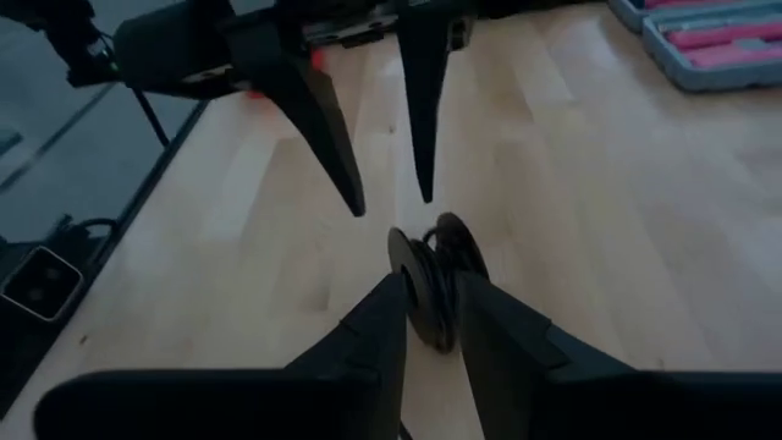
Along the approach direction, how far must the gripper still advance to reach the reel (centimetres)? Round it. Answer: around 9 centimeters
